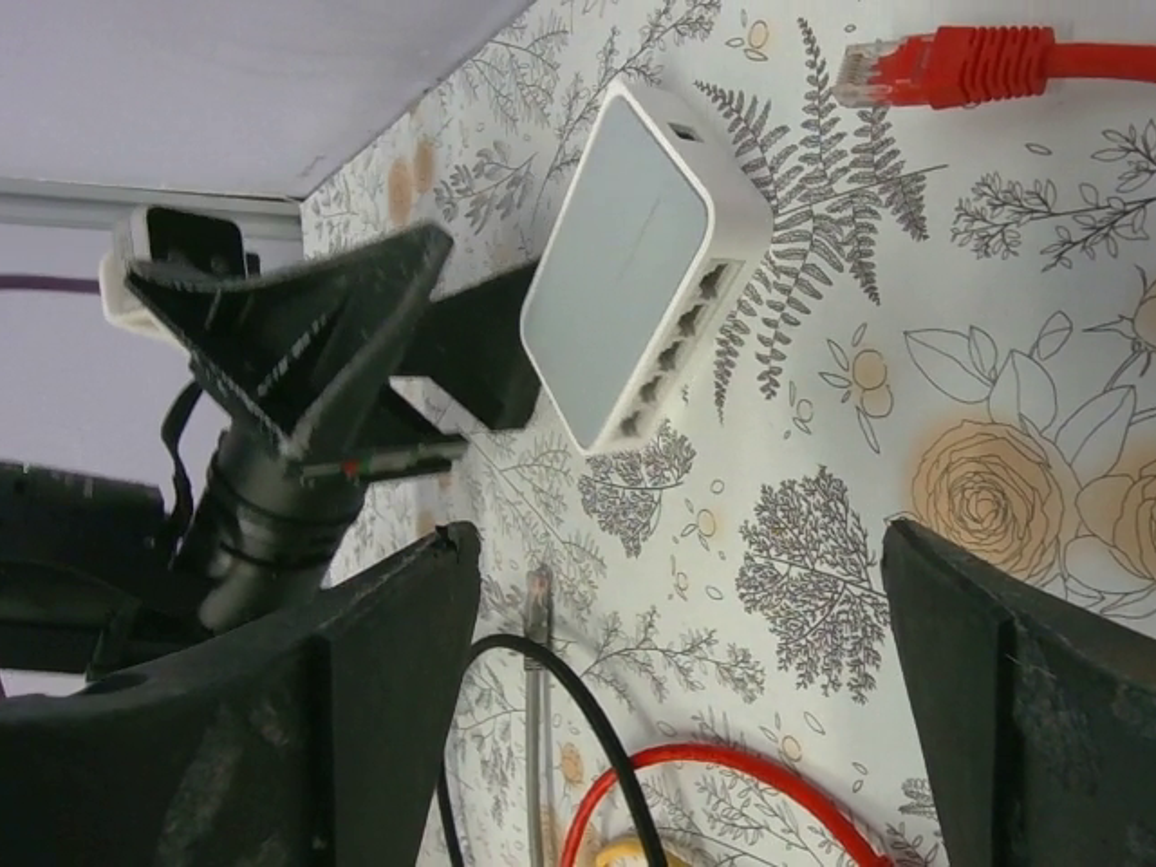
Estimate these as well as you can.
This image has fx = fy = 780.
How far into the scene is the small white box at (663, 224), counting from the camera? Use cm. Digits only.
22.1

